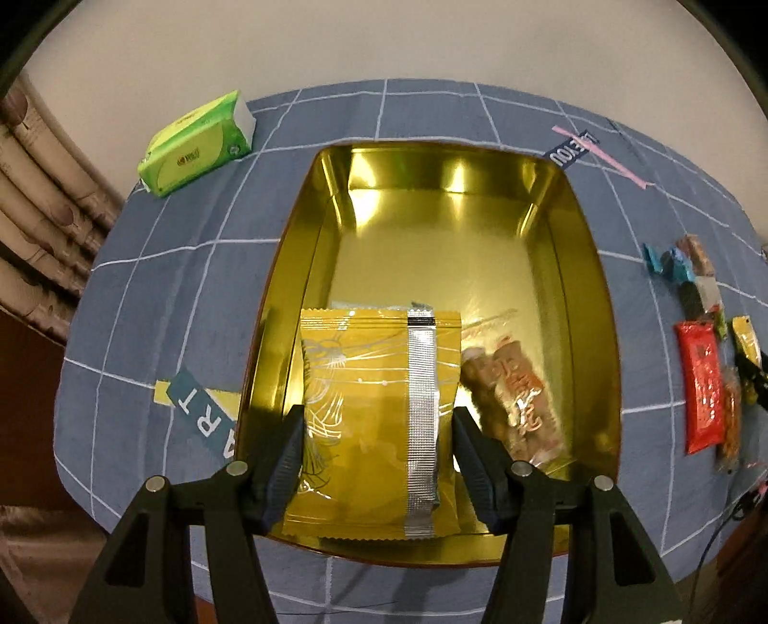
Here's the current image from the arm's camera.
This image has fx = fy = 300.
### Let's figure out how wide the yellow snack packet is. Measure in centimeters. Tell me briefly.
5.4cm, roughly.

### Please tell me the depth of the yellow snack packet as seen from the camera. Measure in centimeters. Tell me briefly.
10.8cm from the camera.

